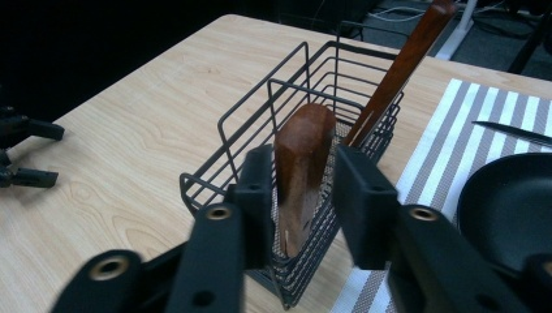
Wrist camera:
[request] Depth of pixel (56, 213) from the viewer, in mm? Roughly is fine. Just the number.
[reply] 334
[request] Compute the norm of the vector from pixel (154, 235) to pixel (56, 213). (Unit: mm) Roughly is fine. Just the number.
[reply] 136
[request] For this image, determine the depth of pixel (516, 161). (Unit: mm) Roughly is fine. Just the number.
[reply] 280
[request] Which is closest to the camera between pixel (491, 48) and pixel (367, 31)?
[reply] pixel (491, 48)
